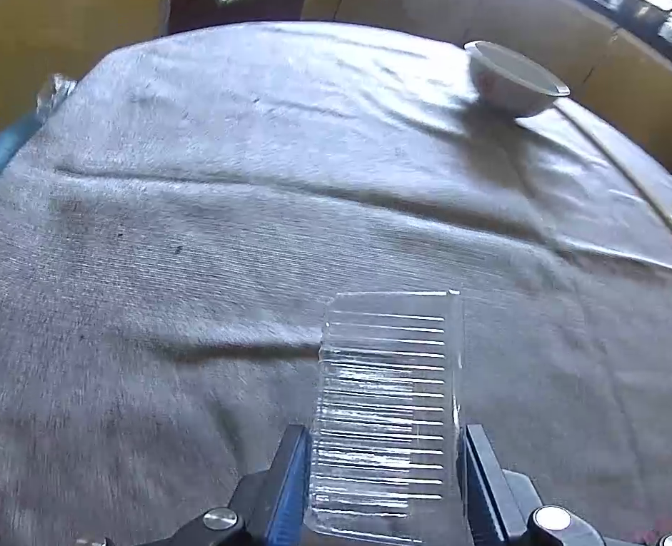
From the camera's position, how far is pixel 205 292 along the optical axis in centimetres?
20.2

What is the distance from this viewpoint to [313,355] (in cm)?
19.4

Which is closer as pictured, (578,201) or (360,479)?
(360,479)

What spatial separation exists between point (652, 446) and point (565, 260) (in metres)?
0.146

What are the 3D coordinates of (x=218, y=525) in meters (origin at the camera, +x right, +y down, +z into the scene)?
(-0.024, 0.048, 0.073)

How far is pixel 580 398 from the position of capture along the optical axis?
0.687 ft

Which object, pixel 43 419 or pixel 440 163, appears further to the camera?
pixel 440 163

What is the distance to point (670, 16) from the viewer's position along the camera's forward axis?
1134 mm

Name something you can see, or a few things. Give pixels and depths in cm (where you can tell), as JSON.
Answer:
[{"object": "grey tablecloth", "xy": [166, 262], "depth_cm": 20.9}, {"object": "white bowl", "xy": [513, 76]}, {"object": "clear ribbed plastic tray", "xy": [388, 397]}]

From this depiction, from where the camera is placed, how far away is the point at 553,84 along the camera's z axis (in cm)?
41.8

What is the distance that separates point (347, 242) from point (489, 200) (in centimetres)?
13.0

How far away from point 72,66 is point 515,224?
1.580ft

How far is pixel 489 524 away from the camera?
7.4 centimetres

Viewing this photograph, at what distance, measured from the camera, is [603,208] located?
363 mm

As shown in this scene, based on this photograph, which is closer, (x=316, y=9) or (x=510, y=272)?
(x=510, y=272)

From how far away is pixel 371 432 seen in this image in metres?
0.117

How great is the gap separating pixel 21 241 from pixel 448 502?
0.778 feet

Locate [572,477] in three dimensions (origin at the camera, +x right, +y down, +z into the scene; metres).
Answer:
(0.116, 0.099, 0.176)
